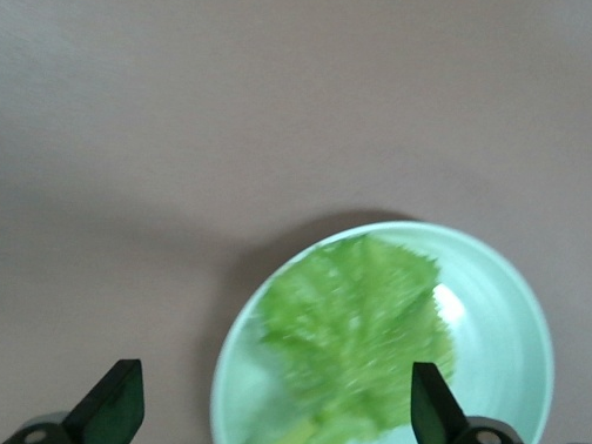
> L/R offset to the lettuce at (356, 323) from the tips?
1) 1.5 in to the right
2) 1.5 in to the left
1
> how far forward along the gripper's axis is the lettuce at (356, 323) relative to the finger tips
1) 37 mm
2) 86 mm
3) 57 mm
2
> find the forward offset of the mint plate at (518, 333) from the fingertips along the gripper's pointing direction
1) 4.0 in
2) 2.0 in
1
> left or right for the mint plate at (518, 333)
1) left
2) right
2
